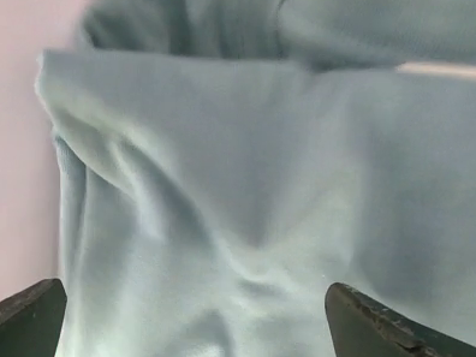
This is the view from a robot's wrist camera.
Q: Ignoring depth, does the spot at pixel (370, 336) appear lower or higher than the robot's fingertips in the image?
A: Lower
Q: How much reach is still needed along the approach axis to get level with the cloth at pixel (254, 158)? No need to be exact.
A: 4 cm
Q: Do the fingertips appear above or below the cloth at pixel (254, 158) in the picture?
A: Below
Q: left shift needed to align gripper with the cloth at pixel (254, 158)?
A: No
